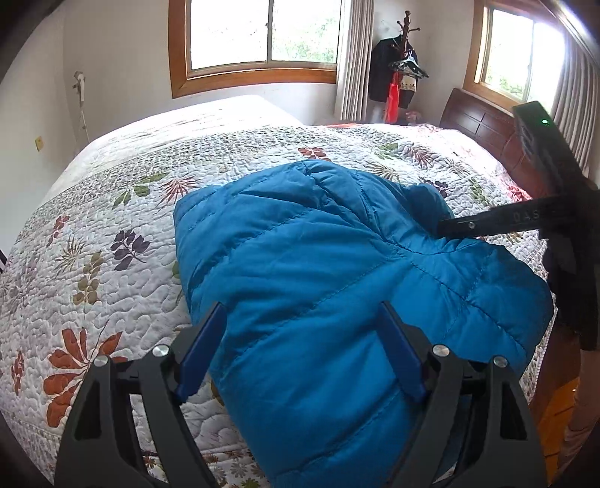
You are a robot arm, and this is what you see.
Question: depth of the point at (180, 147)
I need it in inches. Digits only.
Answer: 19.5

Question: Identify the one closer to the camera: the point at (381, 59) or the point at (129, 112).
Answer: point at (129, 112)

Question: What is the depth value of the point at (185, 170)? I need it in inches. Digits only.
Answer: 16.3

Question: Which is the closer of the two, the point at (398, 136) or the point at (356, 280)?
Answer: point at (356, 280)

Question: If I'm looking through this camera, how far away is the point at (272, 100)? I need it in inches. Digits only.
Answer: 67.8

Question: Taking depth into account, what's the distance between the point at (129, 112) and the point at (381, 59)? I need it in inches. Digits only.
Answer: 90.4

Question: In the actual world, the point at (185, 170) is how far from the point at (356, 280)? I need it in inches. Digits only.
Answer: 16.8

